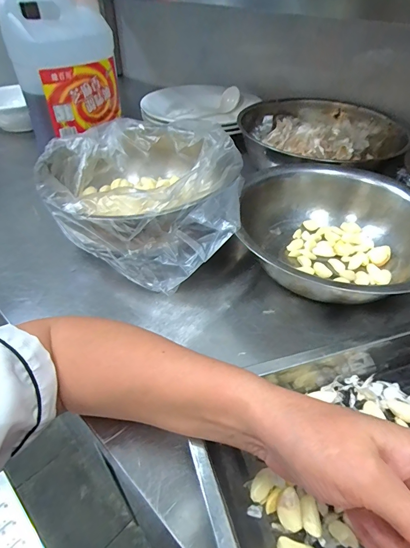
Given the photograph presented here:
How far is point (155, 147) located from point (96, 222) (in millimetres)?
244

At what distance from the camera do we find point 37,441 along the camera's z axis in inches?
44.49

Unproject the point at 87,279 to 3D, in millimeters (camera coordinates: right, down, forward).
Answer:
(-167, 8, 488)

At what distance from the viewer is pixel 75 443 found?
112.5 cm

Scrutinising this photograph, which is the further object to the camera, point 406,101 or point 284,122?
point 406,101

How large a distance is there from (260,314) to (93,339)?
212 mm

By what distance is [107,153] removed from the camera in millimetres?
567

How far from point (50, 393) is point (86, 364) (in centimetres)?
3.4

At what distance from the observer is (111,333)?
11.36 inches

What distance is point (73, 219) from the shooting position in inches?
16.35

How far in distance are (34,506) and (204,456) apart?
3.429 ft

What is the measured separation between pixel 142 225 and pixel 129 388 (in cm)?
20.3

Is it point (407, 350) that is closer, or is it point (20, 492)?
point (407, 350)

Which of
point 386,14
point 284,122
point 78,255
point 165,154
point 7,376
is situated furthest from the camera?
point 386,14

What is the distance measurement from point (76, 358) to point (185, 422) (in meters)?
0.102

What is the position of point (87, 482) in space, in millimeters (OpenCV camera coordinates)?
(-356, 631, 1047)

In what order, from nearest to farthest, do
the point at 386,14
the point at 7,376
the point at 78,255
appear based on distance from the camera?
the point at 7,376 < the point at 78,255 < the point at 386,14

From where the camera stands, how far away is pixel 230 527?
224 millimetres

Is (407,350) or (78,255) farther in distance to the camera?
(78,255)

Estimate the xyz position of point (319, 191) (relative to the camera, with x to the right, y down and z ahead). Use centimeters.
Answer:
(17.6, -12.7, 53.1)

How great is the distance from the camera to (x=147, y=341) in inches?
10.83

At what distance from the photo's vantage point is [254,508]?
269 millimetres

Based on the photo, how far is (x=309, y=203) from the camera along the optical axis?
54.3 cm
